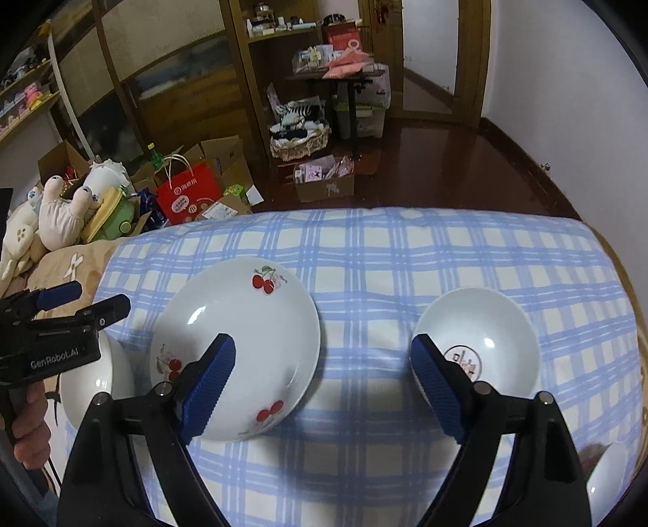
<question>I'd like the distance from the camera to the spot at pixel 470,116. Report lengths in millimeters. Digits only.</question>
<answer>1404</answer>
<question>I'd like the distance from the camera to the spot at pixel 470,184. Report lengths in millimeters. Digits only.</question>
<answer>1069</answer>
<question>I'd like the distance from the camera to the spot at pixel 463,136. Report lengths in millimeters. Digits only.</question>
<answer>1397</answer>
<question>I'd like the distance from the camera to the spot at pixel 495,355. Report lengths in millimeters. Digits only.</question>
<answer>175</answer>
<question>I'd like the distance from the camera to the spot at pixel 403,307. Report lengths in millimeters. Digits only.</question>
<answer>230</answer>
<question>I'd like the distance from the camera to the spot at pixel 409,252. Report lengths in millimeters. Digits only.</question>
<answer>264</answer>
